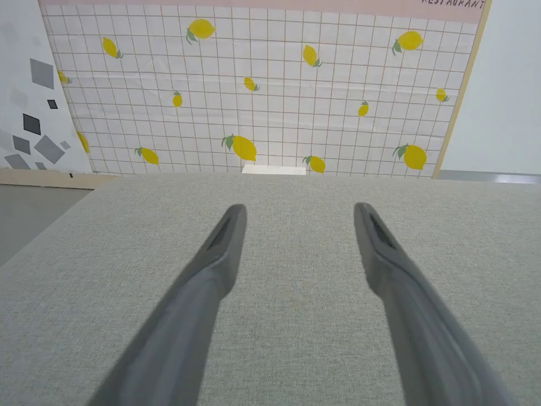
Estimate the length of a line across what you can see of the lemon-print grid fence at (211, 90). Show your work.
Actual size ≈ 124.2 cm
Edge pixels: (64, 89), (457, 92)
Size in pixels = sqrt((457 - 64)^2 + (92 - 89)^2) = 393 px
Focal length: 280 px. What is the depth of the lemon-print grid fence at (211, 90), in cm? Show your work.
Distance = focal length * actual size / size in pixels = 280 * 124.2 / 393 = 88.5 cm
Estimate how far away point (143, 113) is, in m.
0.91
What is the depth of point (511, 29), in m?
0.90
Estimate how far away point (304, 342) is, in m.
0.21
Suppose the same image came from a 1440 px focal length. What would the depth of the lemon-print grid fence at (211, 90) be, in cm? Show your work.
Distance = focal length * actual size / size in pixels = 1440 * 124.2 / 393 = 455.1 cm
